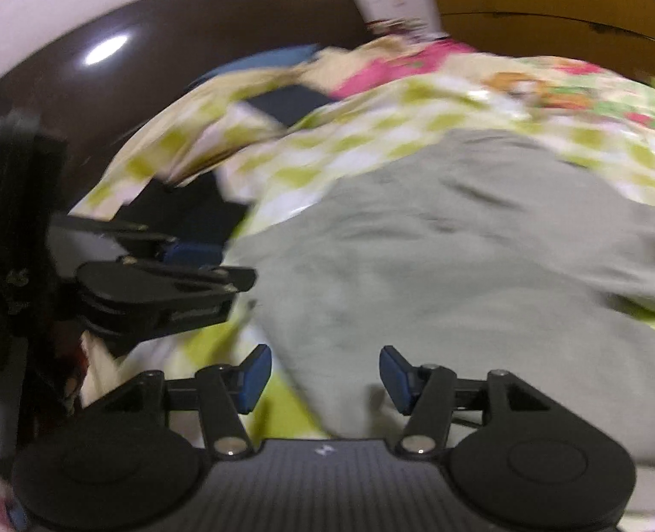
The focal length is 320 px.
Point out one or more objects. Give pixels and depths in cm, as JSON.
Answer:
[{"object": "grey-green pants", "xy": [457, 263], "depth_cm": 22.0}]

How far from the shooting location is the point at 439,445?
0.055m

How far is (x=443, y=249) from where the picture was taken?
0.236m

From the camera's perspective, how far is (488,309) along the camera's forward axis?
0.182 m

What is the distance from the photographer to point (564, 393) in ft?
0.387

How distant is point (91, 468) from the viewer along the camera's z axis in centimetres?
3.8

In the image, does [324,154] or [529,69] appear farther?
[529,69]

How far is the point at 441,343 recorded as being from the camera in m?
0.179

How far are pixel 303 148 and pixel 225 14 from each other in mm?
751

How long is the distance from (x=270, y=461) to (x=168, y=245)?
7.40 inches

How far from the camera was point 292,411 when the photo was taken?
7.24 inches

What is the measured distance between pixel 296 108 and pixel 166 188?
0.398 m

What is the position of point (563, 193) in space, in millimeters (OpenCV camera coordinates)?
(220, -71, 235)

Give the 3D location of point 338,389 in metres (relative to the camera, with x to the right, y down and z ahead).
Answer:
(0.007, 0.076, 0.187)

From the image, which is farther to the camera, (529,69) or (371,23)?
(371,23)

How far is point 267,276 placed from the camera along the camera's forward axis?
283 mm

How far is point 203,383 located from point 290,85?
2.716 ft
